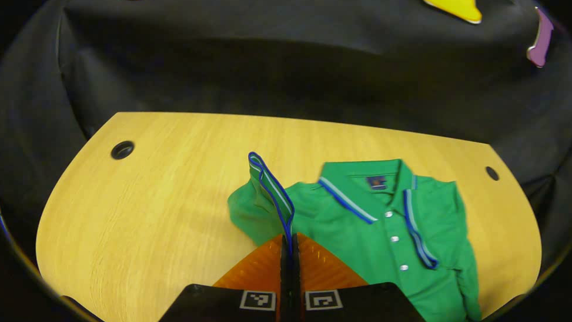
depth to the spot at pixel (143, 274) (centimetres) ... 10.6
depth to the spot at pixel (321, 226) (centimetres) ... 17.9
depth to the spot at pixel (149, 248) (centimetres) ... 12.7
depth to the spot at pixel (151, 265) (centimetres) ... 11.6
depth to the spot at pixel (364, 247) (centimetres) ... 16.2
